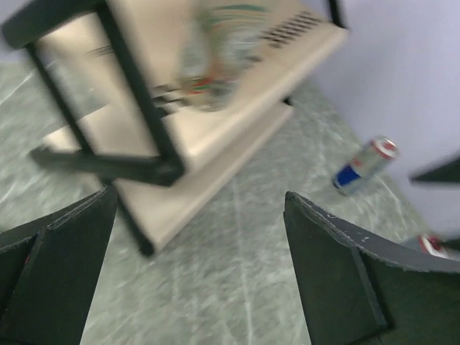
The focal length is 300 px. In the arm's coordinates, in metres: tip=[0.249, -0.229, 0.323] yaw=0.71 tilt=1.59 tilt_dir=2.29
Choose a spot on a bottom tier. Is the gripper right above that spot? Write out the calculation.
Bottom tier: pixel (163, 209)
Spot straight below the gripper: (127, 328)
Gap right in the image ≈ 0.020 m
Gap up in the image ≈ 0.155 m
Image right, in the arm's axes = (cos(yaw), sin(yaw)) = (cos(0.71), sin(0.71)) = (0.758, 0.652)
Image up, in the arm's axes = (-sin(yaw), cos(yaw)) = (-0.652, 0.758)
Move = gap right × image right + gap up × image up = 0.020 × (0.758, 0.652) + 0.155 × (-0.652, 0.758) = (-0.086, 0.131) m
Target = tip + move = (0.249, -0.229) + (-0.086, 0.131) = (0.163, -0.098) m
Length of the move = √((-0.086)² + 0.131²) = 0.157 m
Lined up (within 0.02 m)? 0.157 ≥ 0.02, so no
